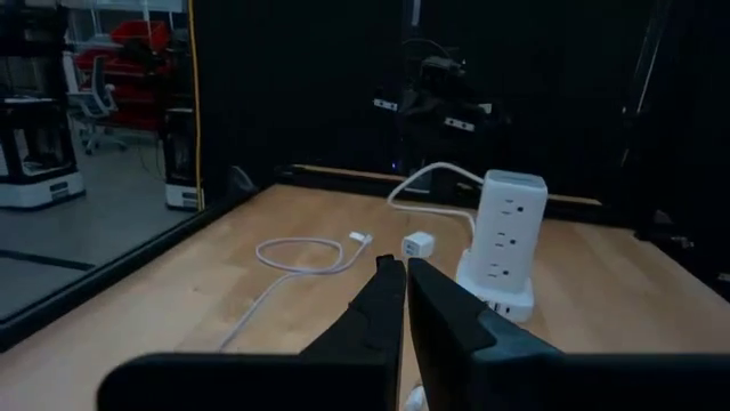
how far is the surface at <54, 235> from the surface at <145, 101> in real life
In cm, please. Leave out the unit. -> 226.9
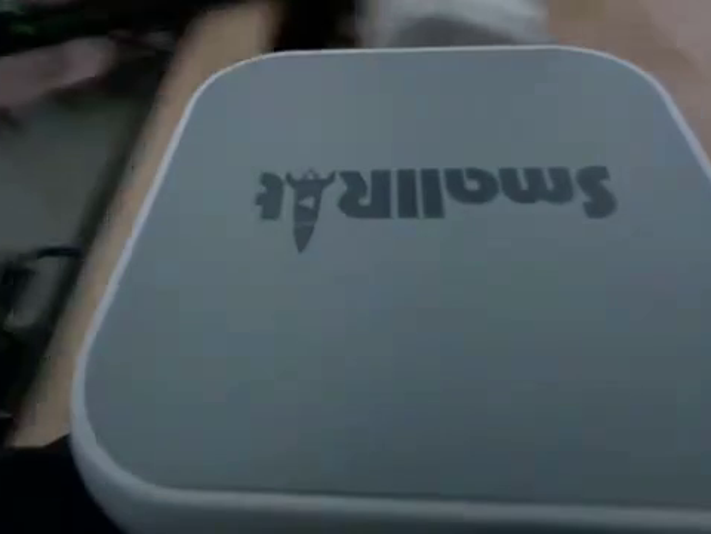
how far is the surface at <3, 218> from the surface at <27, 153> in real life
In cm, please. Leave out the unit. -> 39.9
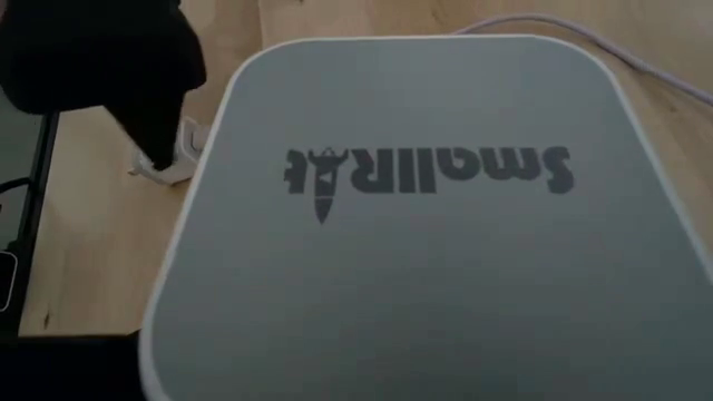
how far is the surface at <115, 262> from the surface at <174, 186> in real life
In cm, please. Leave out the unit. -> 6.1
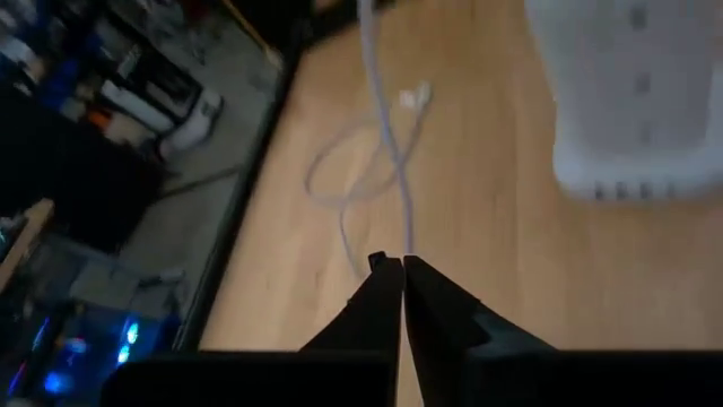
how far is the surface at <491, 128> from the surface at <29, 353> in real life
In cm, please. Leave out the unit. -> 206.3
